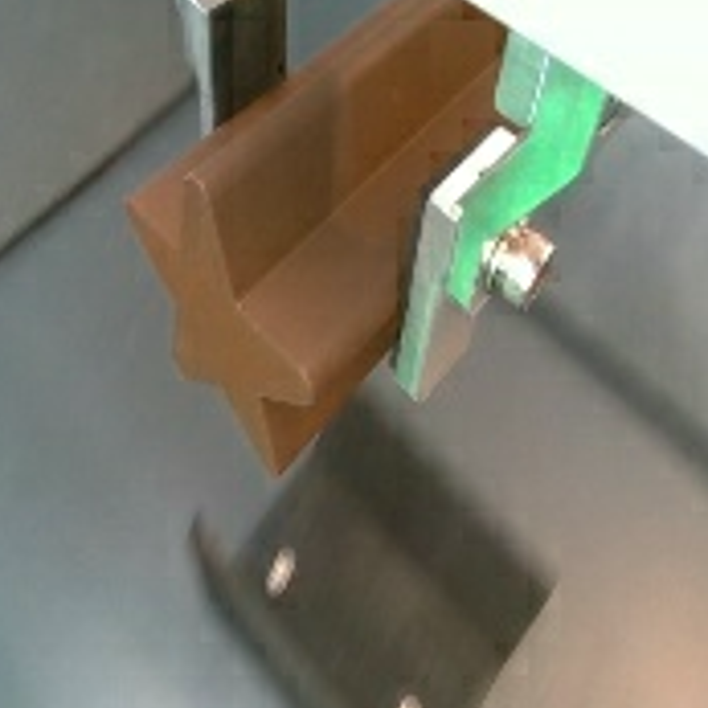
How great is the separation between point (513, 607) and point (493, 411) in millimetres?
93

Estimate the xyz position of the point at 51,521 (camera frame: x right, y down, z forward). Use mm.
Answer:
(-155, 64, 311)

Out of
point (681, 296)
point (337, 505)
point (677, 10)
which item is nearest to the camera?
point (677, 10)

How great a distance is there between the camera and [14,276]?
36.8 centimetres

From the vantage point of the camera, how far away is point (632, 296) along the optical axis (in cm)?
36.9

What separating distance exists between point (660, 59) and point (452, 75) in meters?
0.080

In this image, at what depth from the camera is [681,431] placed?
1.202 feet

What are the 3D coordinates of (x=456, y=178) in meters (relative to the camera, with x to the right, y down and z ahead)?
(0.016, -0.021, 0.105)

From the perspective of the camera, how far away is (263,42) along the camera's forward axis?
5.61 inches

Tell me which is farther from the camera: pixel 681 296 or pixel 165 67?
pixel 165 67

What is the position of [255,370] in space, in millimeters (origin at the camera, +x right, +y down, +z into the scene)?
(-19, 2, 121)

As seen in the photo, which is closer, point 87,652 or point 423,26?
point 423,26

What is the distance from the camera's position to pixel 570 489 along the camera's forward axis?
13.75 inches

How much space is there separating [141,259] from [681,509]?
0.320 meters

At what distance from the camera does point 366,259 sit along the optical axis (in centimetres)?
12.3

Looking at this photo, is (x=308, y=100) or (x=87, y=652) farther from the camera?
(x=87, y=652)

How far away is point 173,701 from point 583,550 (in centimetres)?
21.0

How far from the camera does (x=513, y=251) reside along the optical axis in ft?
0.348

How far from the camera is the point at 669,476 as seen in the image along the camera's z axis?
358mm

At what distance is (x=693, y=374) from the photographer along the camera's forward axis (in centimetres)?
35.9

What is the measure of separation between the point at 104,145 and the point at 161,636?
0.240 metres

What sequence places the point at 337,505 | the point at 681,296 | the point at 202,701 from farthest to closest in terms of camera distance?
the point at 681,296
the point at 337,505
the point at 202,701

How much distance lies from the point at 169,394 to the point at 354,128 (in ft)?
0.812
